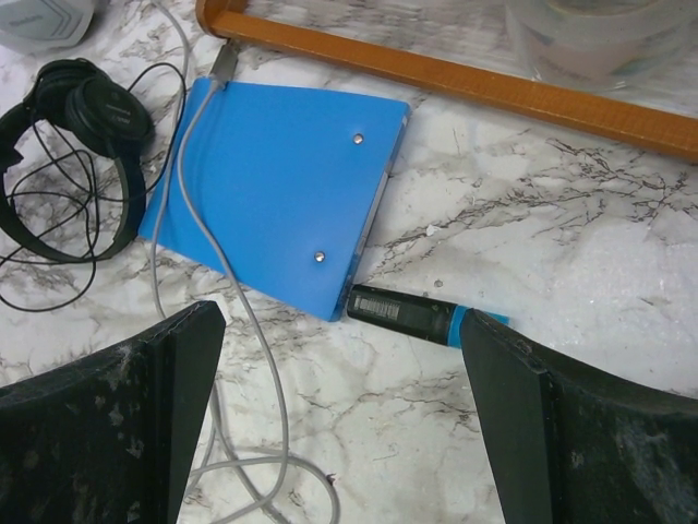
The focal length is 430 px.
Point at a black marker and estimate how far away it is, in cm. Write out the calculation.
Pixel: (407, 310)
Edge pixels: (402, 333), (412, 295)
Size in pixels = √((412 - 402)² + (333 - 295)²) = 39 px
Real size ≈ 2.6 cm
Distance from the camera = focal length · real size / size in pixels = 430 · 2.6 / 39 = 28.7 cm
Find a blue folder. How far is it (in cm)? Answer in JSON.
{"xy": [284, 186], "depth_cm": 32.7}
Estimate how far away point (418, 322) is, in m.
0.276
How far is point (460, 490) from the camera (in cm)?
26.6
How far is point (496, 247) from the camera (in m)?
0.278
